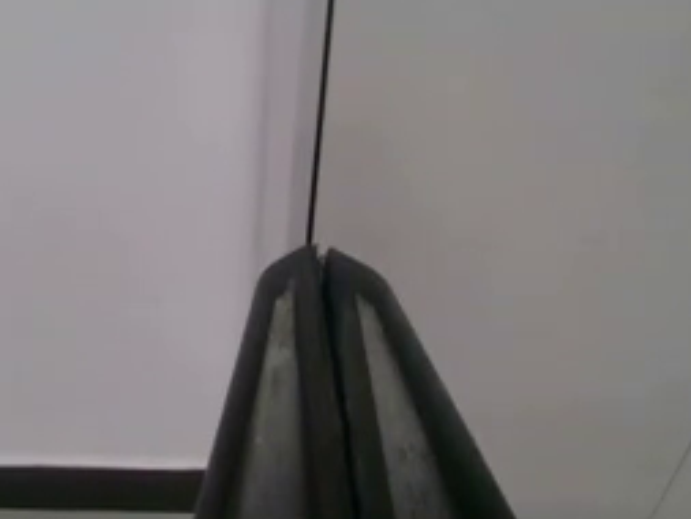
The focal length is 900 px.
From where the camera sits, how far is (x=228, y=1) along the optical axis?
69.1cm

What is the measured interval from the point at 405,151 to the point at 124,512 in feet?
2.39

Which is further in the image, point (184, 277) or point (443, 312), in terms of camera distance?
point (184, 277)

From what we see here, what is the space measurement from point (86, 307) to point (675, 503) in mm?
538

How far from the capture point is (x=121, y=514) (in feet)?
3.30

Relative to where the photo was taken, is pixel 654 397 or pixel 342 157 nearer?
pixel 342 157

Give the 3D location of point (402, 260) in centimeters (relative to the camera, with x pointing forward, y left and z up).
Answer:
(48.0, -2.8, -0.1)

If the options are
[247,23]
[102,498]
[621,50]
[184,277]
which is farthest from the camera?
[102,498]

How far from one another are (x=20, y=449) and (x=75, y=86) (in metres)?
0.45

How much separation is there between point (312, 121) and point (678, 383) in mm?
301

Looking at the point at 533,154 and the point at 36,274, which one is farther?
the point at 36,274

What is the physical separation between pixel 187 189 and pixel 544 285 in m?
0.38

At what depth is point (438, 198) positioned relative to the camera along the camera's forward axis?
0.46m

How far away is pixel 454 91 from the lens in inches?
16.75

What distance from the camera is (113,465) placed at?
0.98 meters

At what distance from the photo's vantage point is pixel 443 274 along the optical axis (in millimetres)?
490

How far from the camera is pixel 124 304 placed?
2.777 feet

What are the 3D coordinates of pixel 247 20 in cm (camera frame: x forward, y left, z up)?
(70.1, 7.9, 18.5)

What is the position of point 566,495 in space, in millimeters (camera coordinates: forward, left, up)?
(631, -151, -165)

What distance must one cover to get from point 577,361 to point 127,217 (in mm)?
424

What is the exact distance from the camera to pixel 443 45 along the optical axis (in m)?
0.41

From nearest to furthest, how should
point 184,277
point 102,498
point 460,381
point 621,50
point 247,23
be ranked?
1. point 621,50
2. point 460,381
3. point 247,23
4. point 184,277
5. point 102,498

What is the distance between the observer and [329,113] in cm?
42.1
